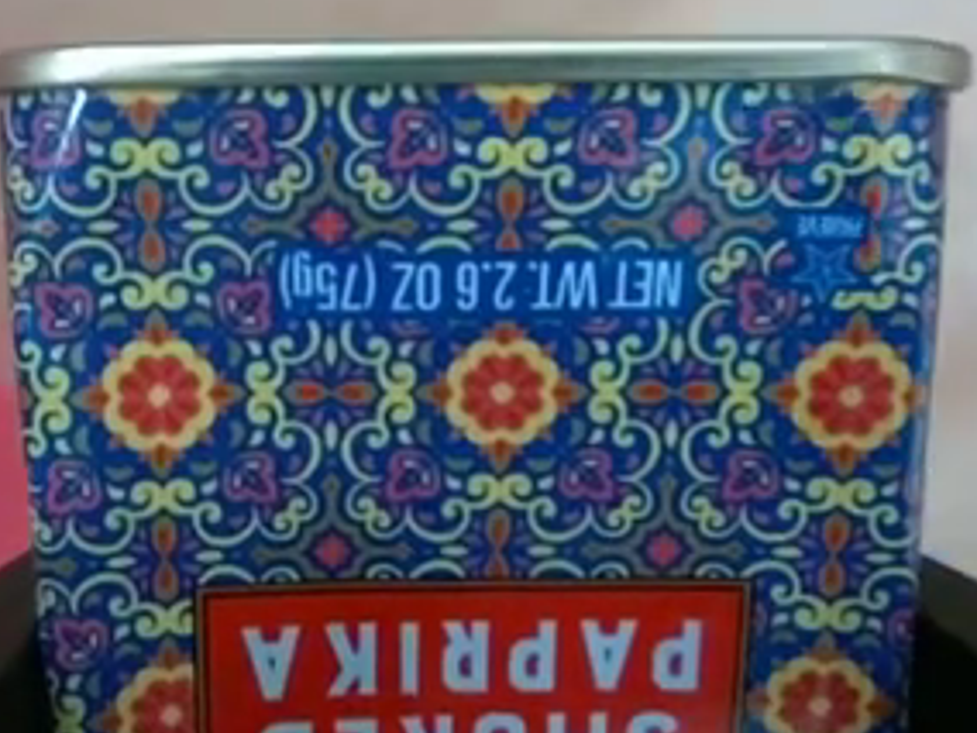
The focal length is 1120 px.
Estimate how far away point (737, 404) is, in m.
0.069
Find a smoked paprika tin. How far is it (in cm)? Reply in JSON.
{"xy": [486, 469], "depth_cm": 7.0}
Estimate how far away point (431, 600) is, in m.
0.071
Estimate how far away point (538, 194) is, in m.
0.067
